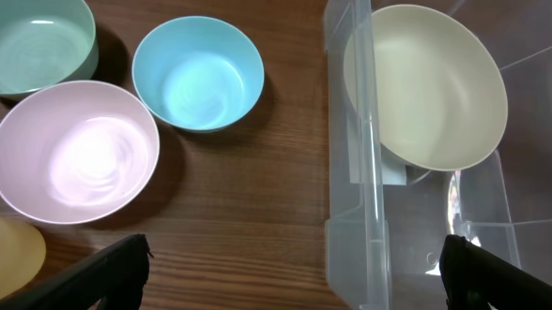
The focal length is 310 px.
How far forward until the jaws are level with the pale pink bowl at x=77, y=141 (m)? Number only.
0.181

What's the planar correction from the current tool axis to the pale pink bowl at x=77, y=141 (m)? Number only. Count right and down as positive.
-0.204, 0.051

